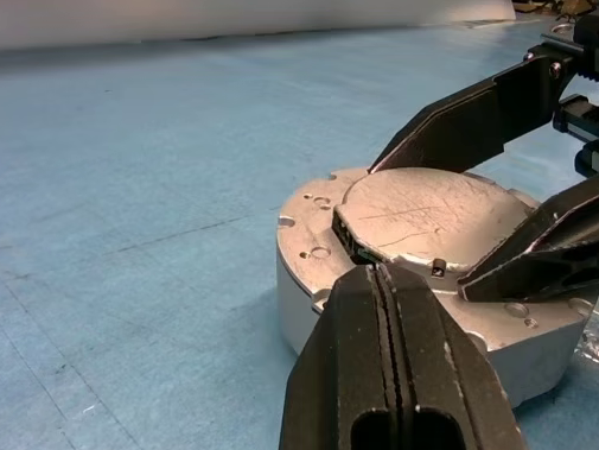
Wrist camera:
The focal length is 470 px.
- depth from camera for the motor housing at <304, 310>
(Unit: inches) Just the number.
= 4.5
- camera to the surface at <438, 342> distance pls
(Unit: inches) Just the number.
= 2.7
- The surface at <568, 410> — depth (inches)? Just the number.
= 4.9
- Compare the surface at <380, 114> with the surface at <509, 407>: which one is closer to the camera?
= surface at <509, 407>
